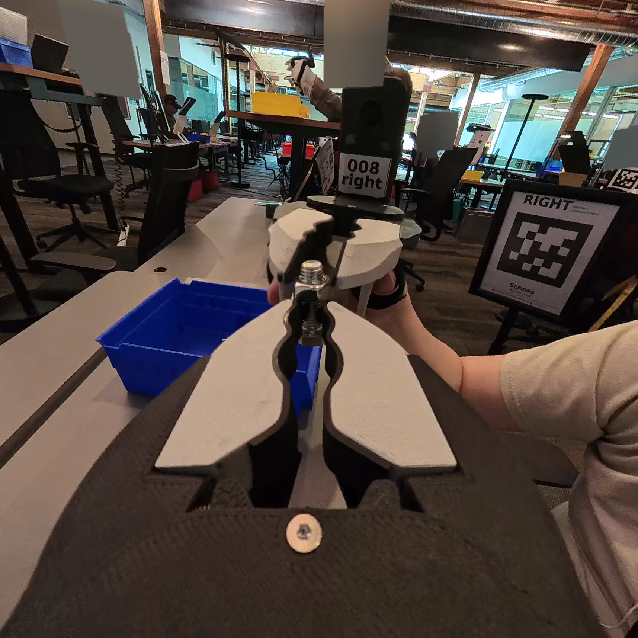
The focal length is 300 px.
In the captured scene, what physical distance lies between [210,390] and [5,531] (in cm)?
38.9

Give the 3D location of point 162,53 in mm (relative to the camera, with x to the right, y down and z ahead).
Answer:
(-2618, -4425, 5013)

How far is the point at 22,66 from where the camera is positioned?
1615 millimetres

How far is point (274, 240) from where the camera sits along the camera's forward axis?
0.148 m

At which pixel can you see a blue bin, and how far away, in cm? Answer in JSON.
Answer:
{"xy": [188, 327], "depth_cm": 59.8}

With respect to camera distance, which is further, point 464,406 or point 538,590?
point 464,406

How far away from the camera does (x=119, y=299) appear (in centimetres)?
66.5

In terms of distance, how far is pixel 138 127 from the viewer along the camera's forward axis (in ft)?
15.361

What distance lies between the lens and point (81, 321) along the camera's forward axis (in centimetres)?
58.1

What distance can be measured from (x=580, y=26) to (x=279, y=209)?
7.204 meters

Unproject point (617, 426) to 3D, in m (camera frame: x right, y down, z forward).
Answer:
(0.296, 0.107, 0.301)

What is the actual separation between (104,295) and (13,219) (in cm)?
206.0

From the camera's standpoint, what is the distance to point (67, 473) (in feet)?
1.102

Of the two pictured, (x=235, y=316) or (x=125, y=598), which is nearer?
(x=125, y=598)

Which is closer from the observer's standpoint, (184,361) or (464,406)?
(464,406)

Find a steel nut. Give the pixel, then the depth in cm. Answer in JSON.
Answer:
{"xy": [308, 285], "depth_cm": 12.5}

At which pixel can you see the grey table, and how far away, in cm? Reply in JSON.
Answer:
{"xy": [34, 373], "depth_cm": 45.5}

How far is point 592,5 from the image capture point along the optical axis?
4.553 meters

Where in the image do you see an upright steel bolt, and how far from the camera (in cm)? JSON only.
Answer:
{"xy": [312, 325], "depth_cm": 13.3}

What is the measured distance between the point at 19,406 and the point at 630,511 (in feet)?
2.379

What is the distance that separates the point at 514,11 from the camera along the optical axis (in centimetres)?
453.1
